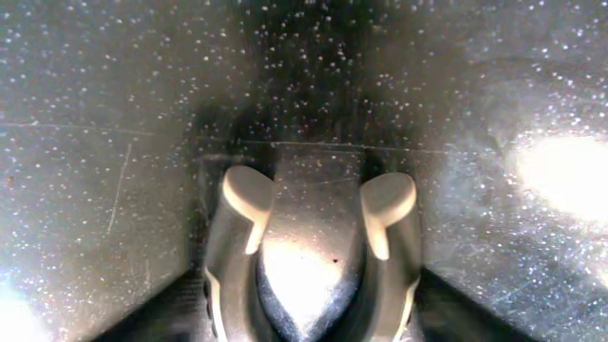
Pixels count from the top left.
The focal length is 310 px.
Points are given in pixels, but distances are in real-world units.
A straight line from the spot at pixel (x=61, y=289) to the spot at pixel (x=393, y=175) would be 106 millimetres long.
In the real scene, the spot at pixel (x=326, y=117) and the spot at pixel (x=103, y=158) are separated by 56 millimetres, point to point.
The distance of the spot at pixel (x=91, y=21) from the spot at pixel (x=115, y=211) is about 47 millimetres.
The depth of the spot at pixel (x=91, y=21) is 63 millimetres.
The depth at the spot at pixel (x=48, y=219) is 84 millimetres.
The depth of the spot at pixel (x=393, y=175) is 76 millimetres.
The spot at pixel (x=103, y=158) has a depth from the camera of 76 millimetres.
